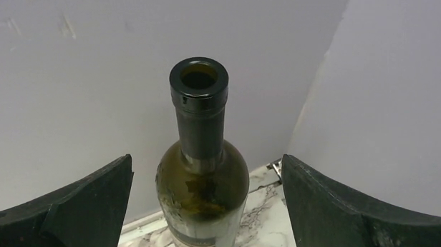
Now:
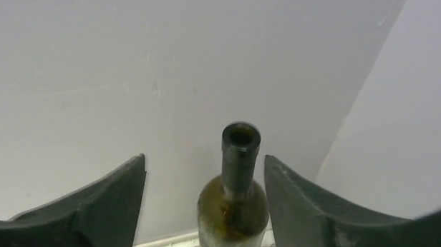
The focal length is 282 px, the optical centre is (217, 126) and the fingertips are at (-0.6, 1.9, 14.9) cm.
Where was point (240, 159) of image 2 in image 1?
[201, 111]
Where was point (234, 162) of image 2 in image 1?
[193, 116]
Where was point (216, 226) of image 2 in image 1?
[183, 207]
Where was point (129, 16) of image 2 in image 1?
out of view
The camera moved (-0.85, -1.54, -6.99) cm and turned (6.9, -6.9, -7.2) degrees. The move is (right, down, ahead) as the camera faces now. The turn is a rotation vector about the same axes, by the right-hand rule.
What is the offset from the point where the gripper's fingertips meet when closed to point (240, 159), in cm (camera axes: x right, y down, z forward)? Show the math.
Same point in image 1: (201, 111)
Lens distortion: small
With the camera's turn undone = (201, 111) rotated by (-6.9, 6.9, 7.2) degrees = (235, 145)
Shift in y = 145 - 159 = -14 px
Pixels from centre = 145 - 126 = 19 px
Depth = (focal length * move down - pixels from centre * move ahead) / shift = (282 * (-1.54) - 19 * (-6.99)) / (-14) = (-434.28 - (-132.81)) / (-14) = -301.47 / (-14) = 21.5 cm
Right of the camera = (x - centre x) * depth / focal length = (240 - 217) * 21.5 / 282 = 1.8 cm
Down from the camera = (y - centre y) * depth / focal length = (159 - 126) * 21.5 / 282 = 2.5 cm
Offset = (right, down, depth) - fingertips = (1.8, 2.5, 21.5) - (-0.6, 1.9, 14.9) = (2.4, 0.6, 6.6) cm
Between the fingers? no
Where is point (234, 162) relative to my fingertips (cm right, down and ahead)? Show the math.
Same point in image 1: (193, 116)
Lens distortion: small
With the camera's turn undone = (193, 116) rotated by (-6.9, 6.9, 7.2) degrees = (226, 149)
Shift in y = 149 - 162 = -13 px
Pixels from centre = 149 - 126 = 23 px
Depth = (focal length * move down - pixels from centre * move ahead) / shift = (282 * (-1.54) - 23 * (-6.99)) / (-13) = (-434.28 - (-160.77)) / (-13) = -273.51 / (-13) = 21.0 cm
Right of the camera = (x - centre x) * depth / focal length = (234 - 217) * 21.0 / 282 = 1.3 cm
Down from the camera = (y - centre y) * depth / focal length = (162 - 126) * 21.0 / 282 = 2.7 cm
Offset = (right, down, depth) - fingertips = (1.3, 2.7, 21.0) - (-0.6, 1.9, 14.9) = (1.9, 0.8, 6.1) cm
Between the fingers? no
